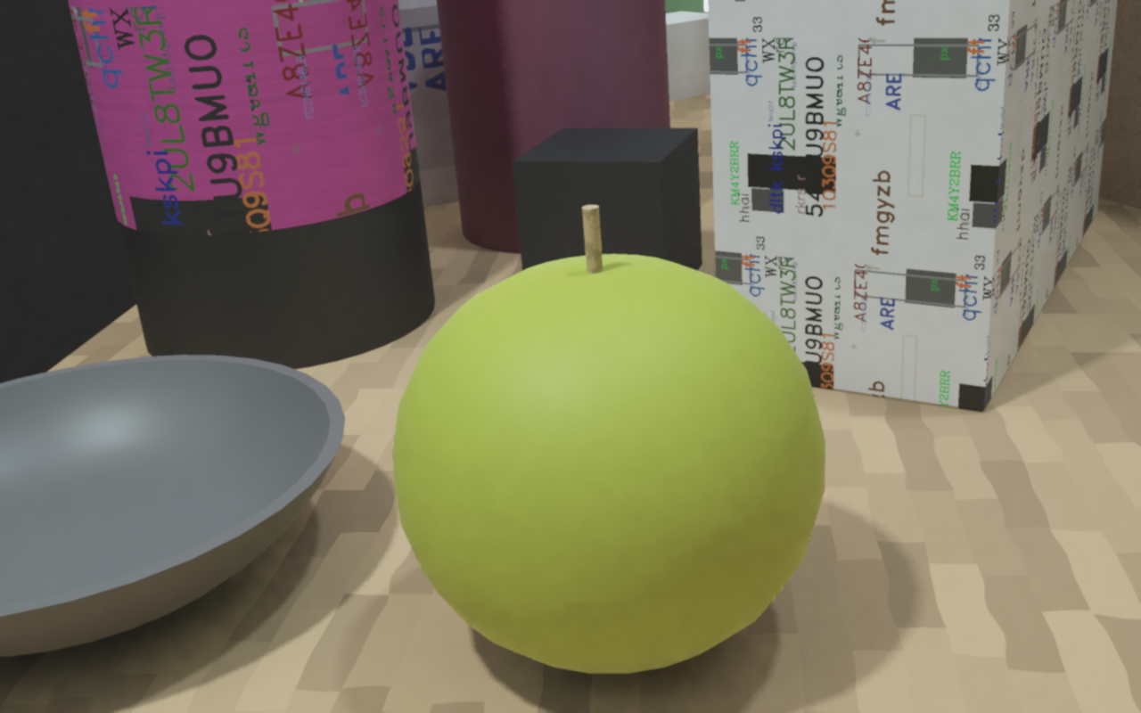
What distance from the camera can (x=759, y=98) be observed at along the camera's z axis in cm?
27.2

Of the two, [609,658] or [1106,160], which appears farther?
[1106,160]

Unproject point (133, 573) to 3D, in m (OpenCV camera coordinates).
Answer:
(-0.069, 0.034, 0.189)

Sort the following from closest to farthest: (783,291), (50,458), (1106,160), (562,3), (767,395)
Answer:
(767,395)
(50,458)
(783,291)
(562,3)
(1106,160)

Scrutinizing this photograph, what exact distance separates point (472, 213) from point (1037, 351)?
201 millimetres

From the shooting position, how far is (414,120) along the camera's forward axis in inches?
18.51

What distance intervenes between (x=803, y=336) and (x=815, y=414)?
0.108m

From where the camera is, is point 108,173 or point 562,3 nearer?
point 108,173

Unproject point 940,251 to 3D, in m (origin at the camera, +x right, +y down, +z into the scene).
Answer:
(0.082, -0.023, 0.264)

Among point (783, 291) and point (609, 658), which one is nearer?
point (609, 658)

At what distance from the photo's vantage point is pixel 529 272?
19.1 cm

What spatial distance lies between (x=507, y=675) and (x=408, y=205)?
0.179 metres

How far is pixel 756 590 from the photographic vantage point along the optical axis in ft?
0.574

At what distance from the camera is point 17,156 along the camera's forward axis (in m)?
0.718

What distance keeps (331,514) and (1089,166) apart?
0.866 feet

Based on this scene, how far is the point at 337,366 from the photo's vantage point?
1.080ft

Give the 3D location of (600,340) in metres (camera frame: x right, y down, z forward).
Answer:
(0.004, -0.002, 0.168)

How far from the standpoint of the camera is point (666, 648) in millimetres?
175

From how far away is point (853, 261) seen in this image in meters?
0.275

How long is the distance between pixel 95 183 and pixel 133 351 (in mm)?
505

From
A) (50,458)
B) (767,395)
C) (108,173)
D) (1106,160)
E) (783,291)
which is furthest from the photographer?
(1106,160)

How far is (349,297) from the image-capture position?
0.329 metres

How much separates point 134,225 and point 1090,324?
259 millimetres
